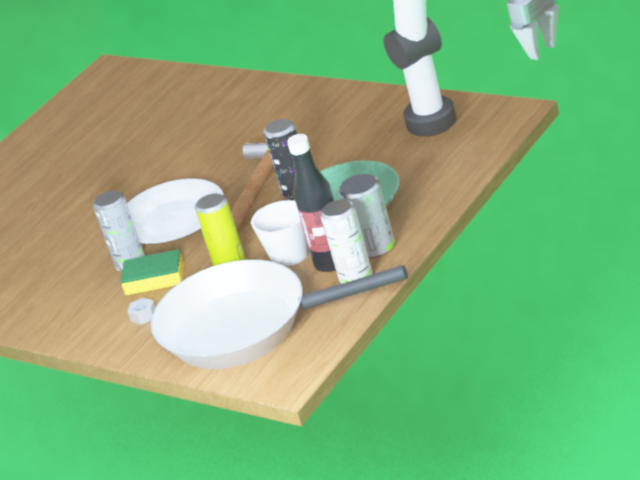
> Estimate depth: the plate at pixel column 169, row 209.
3.2 meters
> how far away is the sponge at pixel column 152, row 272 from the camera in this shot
3.0 meters
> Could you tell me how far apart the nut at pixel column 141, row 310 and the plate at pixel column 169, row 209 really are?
0.3 meters
